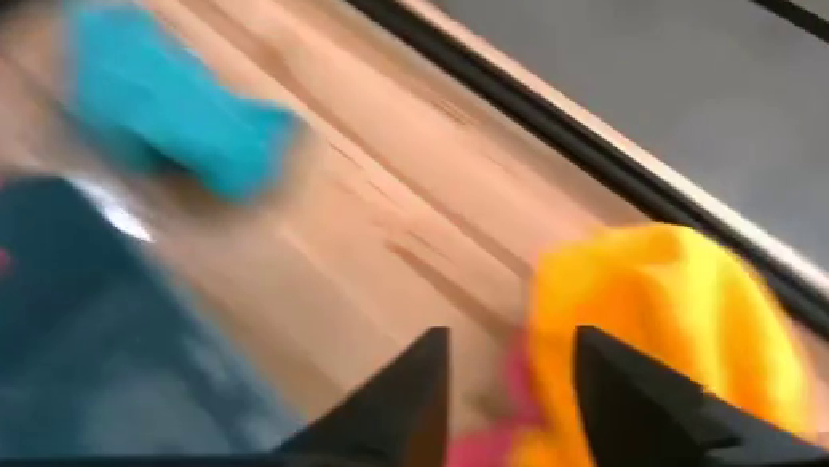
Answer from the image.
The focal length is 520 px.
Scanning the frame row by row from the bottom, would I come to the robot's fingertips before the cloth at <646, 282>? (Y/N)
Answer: Y.
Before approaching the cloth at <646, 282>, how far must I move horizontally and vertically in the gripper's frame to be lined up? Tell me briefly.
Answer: Shift 78 mm right and 46 mm down.
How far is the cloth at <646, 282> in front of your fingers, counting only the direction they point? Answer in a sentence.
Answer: For the fingertips to be even with the cloth at <646, 282>, the arm must advance 144 mm.
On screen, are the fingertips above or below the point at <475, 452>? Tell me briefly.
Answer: The fingertips appear above the point at <475, 452> in the frame.
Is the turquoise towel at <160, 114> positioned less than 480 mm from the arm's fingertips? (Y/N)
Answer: Y
